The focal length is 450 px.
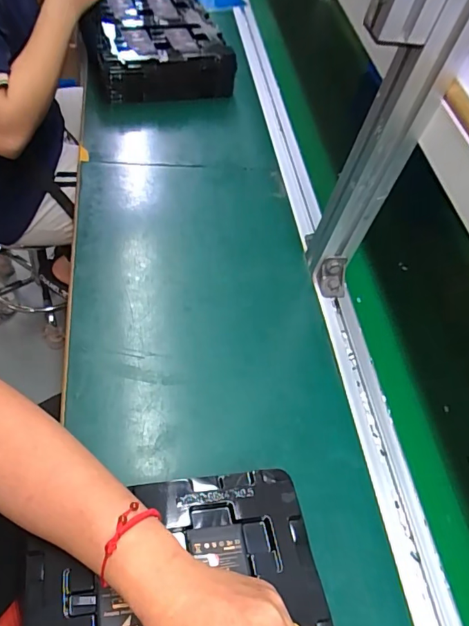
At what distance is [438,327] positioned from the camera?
2.404 feet

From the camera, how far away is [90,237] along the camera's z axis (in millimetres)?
585

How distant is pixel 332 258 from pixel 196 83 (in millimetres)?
427

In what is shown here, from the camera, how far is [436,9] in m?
0.41

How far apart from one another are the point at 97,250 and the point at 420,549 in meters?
0.48

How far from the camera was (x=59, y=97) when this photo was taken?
3.539 feet

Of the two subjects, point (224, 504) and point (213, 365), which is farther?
point (213, 365)

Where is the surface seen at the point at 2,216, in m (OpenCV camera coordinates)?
(-0.496, -0.199, 0.941)

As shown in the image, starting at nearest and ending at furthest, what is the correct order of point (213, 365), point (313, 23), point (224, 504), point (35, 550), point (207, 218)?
1. point (35, 550)
2. point (224, 504)
3. point (213, 365)
4. point (207, 218)
5. point (313, 23)

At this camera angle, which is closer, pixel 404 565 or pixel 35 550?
pixel 35 550

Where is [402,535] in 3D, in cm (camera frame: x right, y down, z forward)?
(15.3, 21.0, 42.0)

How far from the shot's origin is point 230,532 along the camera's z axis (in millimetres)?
343

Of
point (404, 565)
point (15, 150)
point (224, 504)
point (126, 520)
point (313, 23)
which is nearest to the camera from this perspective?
point (126, 520)

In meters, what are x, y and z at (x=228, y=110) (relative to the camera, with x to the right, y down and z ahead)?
(-0.019, -0.332, 0.841)

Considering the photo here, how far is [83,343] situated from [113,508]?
0.23m

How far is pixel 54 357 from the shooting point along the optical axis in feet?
4.16

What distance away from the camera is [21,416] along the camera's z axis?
12.51 inches

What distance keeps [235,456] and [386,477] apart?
155mm

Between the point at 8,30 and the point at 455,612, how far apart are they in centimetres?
92.0

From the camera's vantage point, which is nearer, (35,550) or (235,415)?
(35,550)

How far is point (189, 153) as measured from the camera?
2.384ft

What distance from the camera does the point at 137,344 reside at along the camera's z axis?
490 millimetres

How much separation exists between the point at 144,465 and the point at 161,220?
347mm
